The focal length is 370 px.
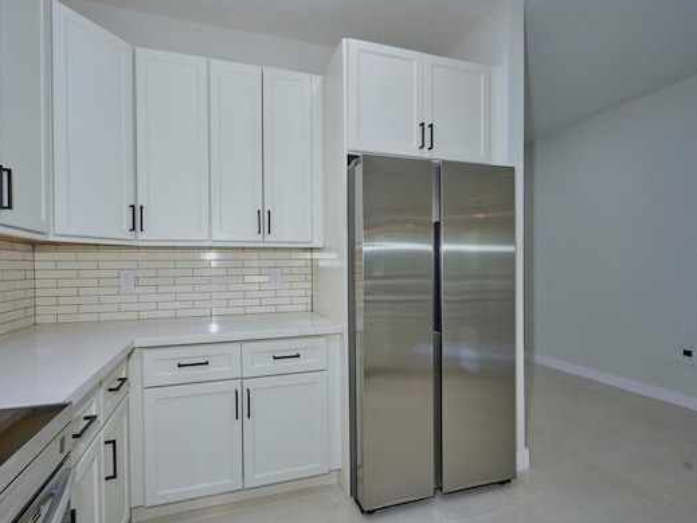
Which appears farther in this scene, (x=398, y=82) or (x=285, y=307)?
(x=285, y=307)

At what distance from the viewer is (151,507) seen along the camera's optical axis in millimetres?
1698

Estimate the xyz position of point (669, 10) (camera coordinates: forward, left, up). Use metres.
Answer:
(2.39, -1.96, 1.55)

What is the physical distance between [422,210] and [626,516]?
1780 millimetres

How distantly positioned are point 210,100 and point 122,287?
1226 millimetres

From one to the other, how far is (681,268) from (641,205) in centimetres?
64

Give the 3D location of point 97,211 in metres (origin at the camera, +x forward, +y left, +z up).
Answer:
(1.73, 1.26, 0.25)

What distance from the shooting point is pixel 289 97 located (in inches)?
87.2

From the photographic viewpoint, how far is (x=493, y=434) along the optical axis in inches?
82.2

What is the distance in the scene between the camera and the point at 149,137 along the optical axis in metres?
1.92

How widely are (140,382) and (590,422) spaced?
10.4 feet

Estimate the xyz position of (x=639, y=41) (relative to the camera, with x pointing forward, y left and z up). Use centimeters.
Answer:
(271, -203, 155)

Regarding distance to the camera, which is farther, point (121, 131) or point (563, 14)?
point (563, 14)

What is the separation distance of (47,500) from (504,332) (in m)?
2.02

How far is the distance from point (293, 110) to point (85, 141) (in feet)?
3.74

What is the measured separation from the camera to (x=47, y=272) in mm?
1971

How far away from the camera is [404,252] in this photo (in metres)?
1.86

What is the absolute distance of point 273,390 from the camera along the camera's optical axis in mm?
1874

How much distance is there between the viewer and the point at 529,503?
2.00m

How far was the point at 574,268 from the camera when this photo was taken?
423 cm
